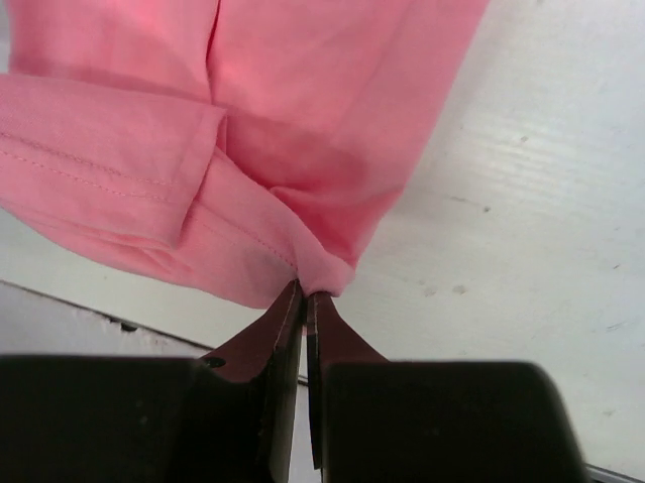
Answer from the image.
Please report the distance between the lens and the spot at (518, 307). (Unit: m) 0.205 m
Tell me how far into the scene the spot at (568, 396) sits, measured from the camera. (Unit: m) 0.229 m
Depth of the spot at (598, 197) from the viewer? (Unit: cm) 16.8 cm
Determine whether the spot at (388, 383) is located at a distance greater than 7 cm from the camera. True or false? False
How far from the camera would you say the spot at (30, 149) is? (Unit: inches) 5.2 in
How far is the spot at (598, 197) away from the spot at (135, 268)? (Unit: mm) 192 mm
